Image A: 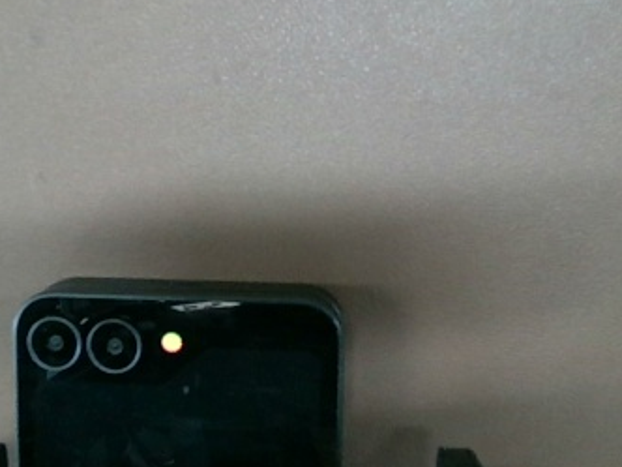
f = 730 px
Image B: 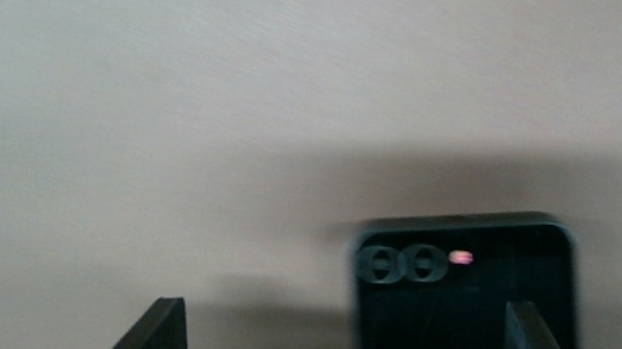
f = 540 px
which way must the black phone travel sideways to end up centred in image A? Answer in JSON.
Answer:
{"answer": "right"}
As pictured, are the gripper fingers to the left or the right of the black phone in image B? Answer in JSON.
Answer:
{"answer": "left"}
